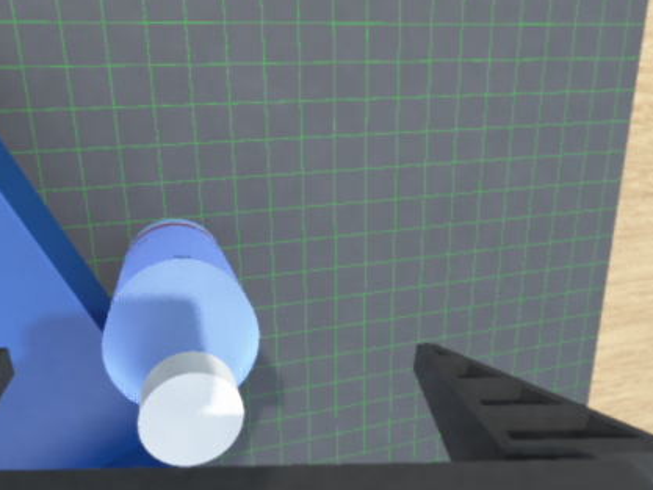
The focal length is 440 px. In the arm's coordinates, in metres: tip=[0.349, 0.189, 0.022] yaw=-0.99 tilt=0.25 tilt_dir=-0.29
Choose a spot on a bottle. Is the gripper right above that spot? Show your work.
Bottle: pixel (180, 329)
Where the gripper would land: (203, 309)
Offset right in the image: about -0.008 m
Offset up in the image: about -0.003 m
Image right, in the arm's axes = (cos(yaw), sin(yaw)) = (cos(-0.99), sin(-0.99)) = (0.549, -0.836)
Image up, in the arm's axes = (-sin(yaw), cos(yaw)) = (0.836, 0.549)
Move = offset right * image right + offset up * image up = -0.008 * (0.549, -0.836) + (-0.003) * (0.836, 0.549) = (-0.007, 0.005) m
Goal = tip + move = (0.349, 0.189) + (-0.007, 0.005) = (0.342, 0.194) m
Distance to move = sqrt((-0.007)^2 + 0.005^2) = 0.009 m
Lined up (within 0.02 m)? 0.009 < 0.02, so yes
